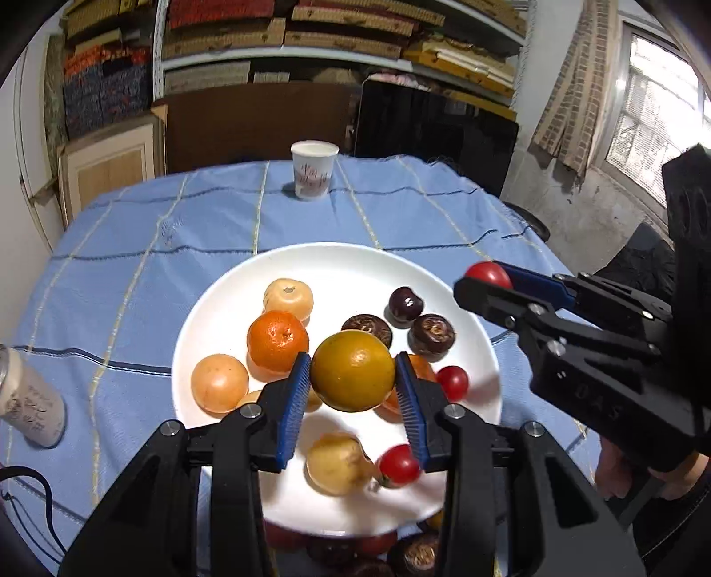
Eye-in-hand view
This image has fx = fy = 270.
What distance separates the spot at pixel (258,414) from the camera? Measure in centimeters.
7.5 centimeters
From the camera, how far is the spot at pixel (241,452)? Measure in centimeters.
5.9 centimeters
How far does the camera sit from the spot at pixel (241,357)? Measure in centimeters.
20.4 centimeters
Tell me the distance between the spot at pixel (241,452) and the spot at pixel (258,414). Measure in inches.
0.7 inches
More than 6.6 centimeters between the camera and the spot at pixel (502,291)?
yes
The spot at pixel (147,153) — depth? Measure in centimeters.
80.3 centimeters
